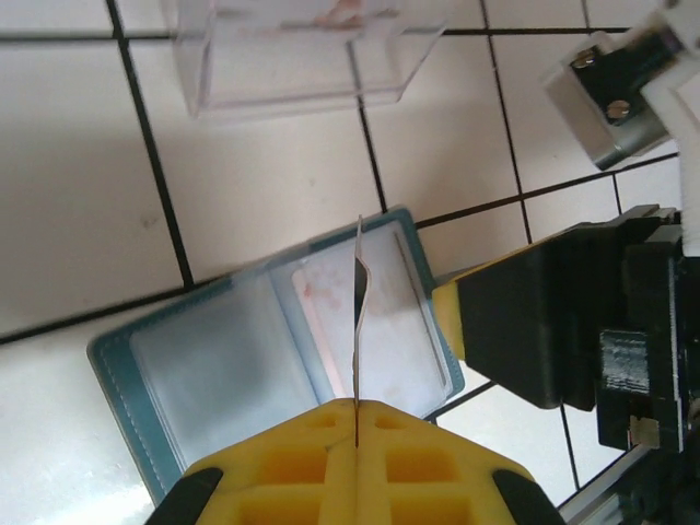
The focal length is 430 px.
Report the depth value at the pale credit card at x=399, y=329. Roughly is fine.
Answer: 0.21m
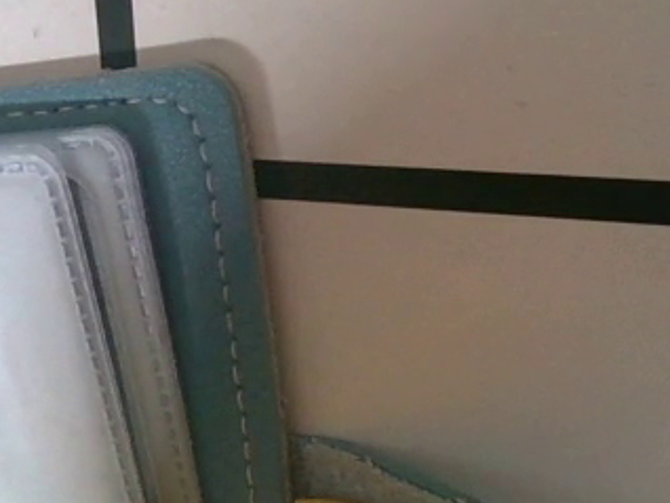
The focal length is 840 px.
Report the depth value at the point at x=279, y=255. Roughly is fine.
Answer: 0.08m
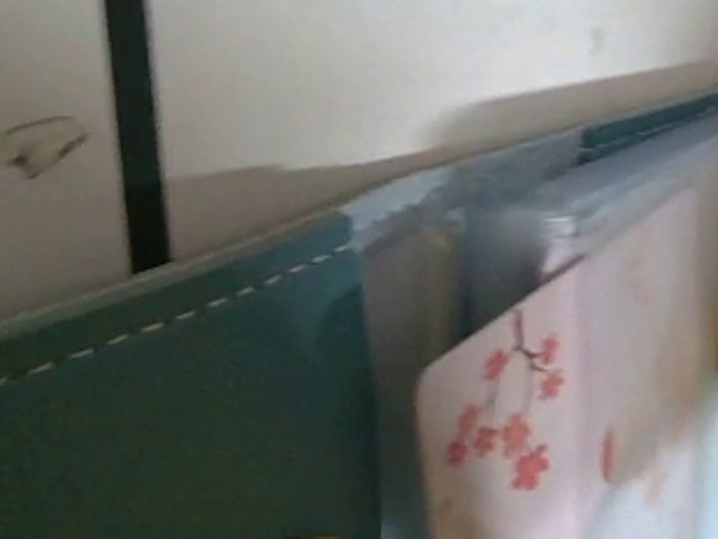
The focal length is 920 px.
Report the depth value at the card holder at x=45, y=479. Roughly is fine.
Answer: 0.07m
